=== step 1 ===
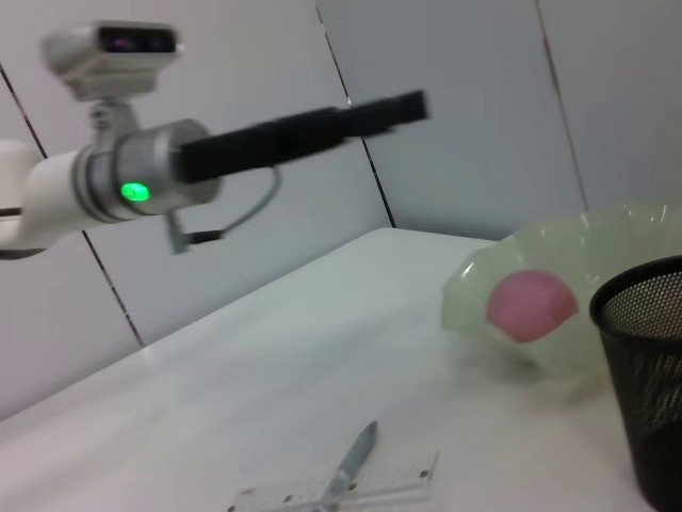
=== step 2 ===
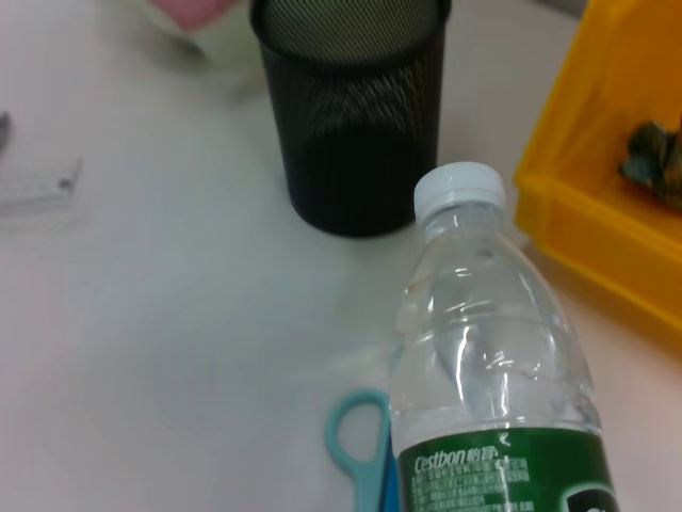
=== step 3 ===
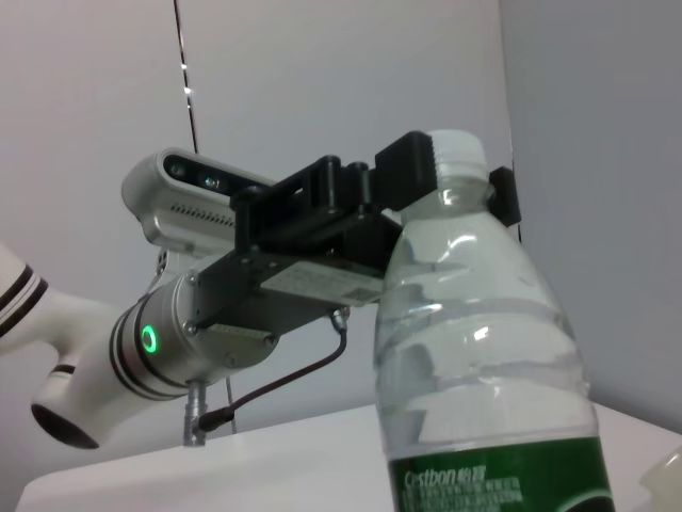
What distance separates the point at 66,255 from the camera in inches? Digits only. 26.8
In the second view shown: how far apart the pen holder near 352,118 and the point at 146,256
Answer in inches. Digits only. 5.2
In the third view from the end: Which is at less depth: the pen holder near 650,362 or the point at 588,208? pen holder near 650,362
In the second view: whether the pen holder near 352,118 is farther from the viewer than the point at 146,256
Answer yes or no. No
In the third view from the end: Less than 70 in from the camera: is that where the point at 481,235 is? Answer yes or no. Yes
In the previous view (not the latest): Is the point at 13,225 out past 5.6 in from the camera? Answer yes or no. Yes
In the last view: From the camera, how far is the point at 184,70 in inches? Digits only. 27.6
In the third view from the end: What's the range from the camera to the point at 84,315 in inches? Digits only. 31.5
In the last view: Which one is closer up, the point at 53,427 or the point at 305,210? point at 305,210
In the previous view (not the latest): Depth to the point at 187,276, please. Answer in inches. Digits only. 12.4
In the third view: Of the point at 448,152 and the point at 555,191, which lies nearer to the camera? point at 448,152
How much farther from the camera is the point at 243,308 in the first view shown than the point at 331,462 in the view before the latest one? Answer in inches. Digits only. 23.1
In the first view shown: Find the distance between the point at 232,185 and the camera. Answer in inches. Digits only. 33.9
